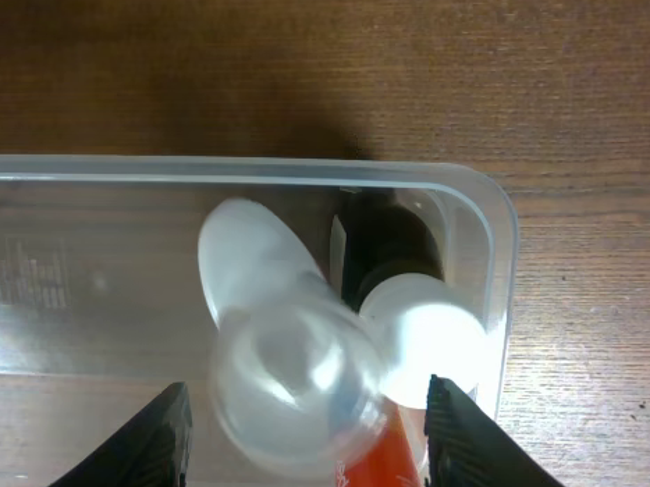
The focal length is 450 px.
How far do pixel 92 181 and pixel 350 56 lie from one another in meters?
0.136

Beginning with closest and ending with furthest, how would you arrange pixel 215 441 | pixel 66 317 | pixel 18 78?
pixel 18 78 → pixel 66 317 → pixel 215 441

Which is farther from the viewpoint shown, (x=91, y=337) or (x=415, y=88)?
(x=91, y=337)

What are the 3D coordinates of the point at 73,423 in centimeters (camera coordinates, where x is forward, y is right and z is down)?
(24.5, -14.3, 10.2)

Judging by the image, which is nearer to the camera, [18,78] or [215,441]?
[18,78]

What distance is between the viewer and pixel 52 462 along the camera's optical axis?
0.821ft

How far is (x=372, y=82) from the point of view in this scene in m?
0.206

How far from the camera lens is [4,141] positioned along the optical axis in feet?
0.678

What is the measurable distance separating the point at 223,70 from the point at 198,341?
0.447 ft

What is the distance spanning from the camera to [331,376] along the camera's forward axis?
0.108m

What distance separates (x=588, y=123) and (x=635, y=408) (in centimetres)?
15.3

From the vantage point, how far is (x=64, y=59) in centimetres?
19.9

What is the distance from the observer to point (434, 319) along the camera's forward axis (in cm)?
11.1

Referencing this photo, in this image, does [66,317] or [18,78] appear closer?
[18,78]

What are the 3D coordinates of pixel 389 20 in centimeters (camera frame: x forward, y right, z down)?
(20.0, 2.8, -9.8)

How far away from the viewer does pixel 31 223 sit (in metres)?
0.216

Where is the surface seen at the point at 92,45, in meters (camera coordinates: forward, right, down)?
(0.198, -0.107, -0.091)

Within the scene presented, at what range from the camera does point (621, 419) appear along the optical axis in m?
0.251

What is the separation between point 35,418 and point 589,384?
303 millimetres

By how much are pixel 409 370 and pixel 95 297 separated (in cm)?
18.0

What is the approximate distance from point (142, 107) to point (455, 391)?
0.186 metres

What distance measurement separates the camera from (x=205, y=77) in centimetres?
20.3

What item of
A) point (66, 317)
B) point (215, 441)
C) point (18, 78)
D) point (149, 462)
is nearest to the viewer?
point (149, 462)
